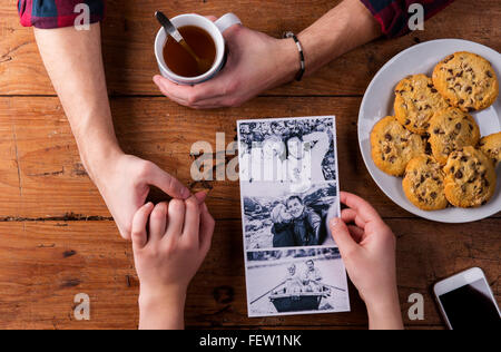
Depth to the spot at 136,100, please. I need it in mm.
Approx. 653 mm
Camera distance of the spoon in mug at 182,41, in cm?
Approx. 57.0 cm
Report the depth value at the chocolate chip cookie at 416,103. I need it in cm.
Approx. 62.3 cm
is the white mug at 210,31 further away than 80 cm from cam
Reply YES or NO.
NO
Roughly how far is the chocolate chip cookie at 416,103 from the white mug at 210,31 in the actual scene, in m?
Approx. 0.244 m
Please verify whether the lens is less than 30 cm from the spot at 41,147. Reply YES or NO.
NO
